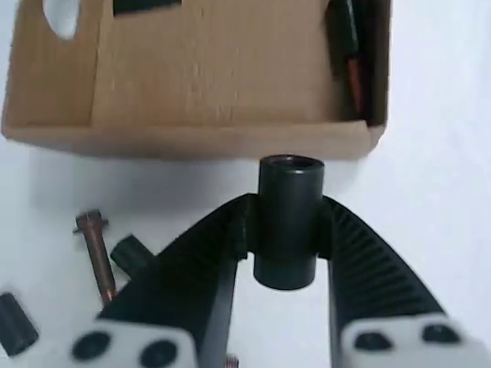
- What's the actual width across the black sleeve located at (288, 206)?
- 2.1 cm.
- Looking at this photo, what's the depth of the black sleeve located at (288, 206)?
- 12.6 cm.
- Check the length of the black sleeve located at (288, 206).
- 4.3 cm.
